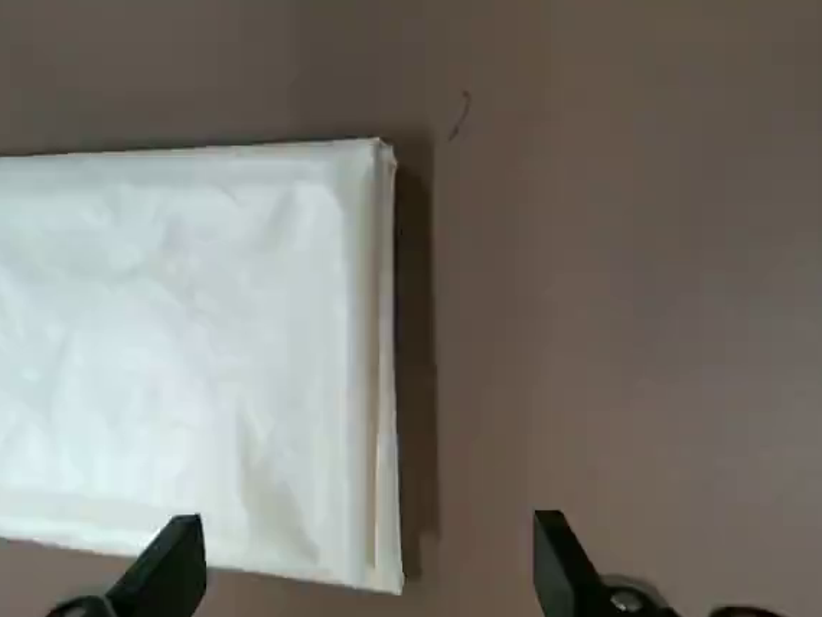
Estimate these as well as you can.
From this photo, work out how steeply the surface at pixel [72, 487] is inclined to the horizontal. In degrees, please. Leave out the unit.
3
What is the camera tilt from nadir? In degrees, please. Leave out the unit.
17
